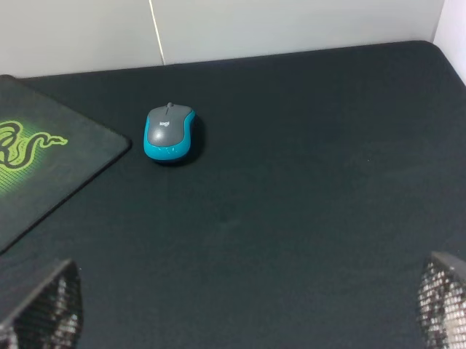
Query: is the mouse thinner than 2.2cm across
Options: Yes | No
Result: No
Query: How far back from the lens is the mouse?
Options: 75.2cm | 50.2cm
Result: 50.2cm
